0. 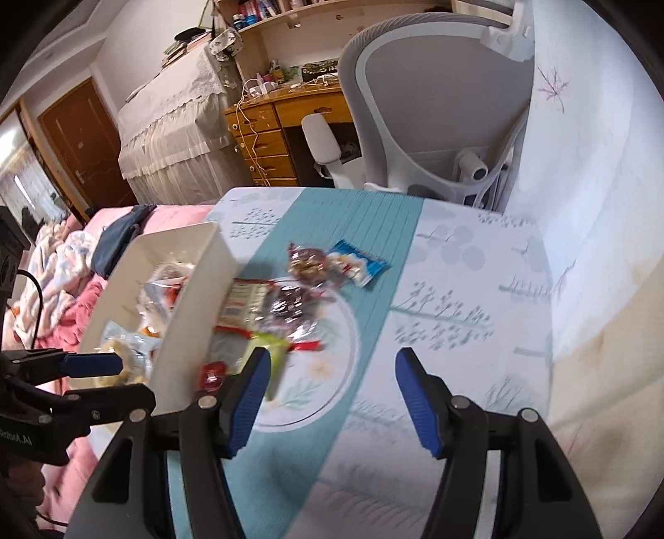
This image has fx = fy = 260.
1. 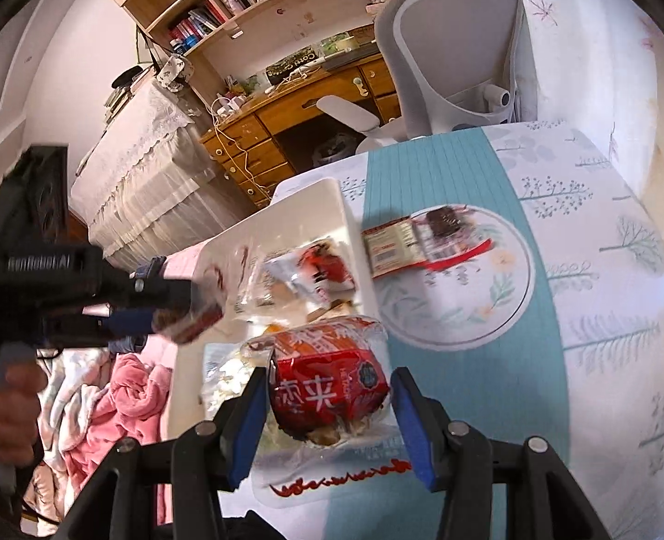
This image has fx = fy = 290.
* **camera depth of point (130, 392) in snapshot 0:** 9.0 centimeters
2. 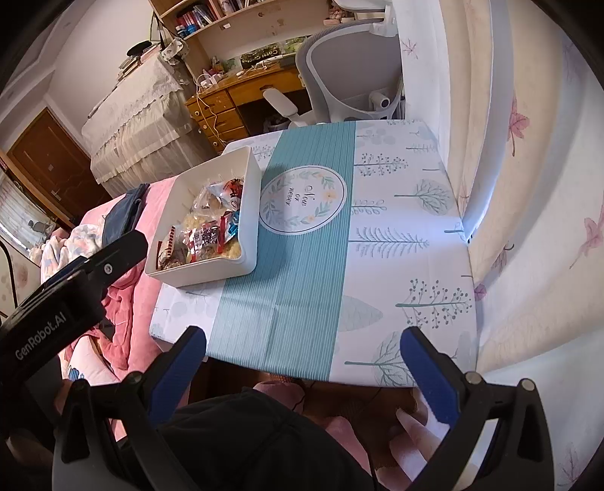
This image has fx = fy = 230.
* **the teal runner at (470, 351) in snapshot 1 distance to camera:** 24.7 centimeters
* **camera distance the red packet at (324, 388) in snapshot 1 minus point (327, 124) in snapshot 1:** -146.5 centimeters
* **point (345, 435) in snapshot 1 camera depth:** 9.1 centimeters
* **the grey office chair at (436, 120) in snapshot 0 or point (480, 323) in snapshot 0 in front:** Point (480, 323) in snapshot 0
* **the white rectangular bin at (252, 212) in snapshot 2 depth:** 46.5 centimeters
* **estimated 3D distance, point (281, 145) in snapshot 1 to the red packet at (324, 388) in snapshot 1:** 137.5 centimeters
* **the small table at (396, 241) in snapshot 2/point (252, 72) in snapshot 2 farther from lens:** Point (252, 72) in snapshot 2
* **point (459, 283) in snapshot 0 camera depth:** 29.7 centimeters
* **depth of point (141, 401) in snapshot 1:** 56.4 centimeters
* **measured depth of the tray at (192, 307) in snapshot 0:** 27.7 centimeters
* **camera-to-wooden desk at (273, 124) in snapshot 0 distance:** 105.6 centimeters
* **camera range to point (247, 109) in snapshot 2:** 138.7 centimeters
